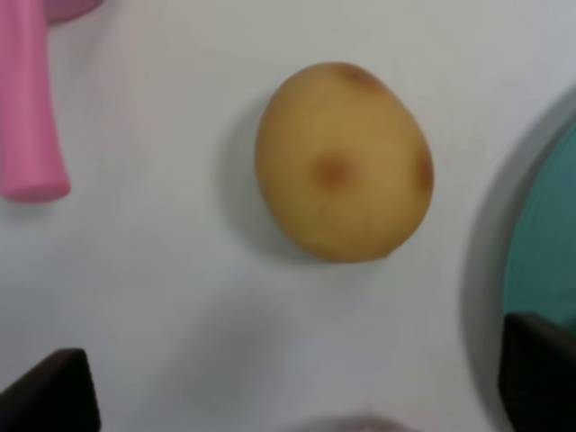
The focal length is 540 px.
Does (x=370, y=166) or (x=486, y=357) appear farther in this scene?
(x=486, y=357)

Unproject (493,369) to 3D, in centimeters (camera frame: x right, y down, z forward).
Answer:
(8.9, 6.6, 24.4)

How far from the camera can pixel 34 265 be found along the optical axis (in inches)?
10.97

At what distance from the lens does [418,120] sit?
0.782 ft

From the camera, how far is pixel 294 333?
0.258 metres

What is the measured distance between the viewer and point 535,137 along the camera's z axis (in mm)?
231

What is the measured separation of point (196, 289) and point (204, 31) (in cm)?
12.1

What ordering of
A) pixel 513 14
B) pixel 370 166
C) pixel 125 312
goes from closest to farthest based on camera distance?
pixel 370 166 < pixel 513 14 < pixel 125 312

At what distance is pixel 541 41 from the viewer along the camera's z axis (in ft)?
0.746

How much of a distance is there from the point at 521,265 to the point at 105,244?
192mm

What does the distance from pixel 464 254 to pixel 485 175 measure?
0.035 metres

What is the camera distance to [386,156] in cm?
18.3

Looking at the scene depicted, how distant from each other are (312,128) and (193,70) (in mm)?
93

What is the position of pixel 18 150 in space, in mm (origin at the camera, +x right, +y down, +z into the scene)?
(-95, -24, 191)

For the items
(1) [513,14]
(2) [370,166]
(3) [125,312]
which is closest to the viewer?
(2) [370,166]

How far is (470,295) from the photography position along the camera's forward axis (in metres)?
0.242

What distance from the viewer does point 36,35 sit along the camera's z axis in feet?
0.665

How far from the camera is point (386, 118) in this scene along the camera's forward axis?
18.6cm

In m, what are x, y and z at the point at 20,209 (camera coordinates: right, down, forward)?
(-0.137, -0.005, 0.277)

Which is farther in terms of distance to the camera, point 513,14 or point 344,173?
point 513,14

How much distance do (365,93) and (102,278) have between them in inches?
6.43

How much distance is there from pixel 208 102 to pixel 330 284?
0.335 ft
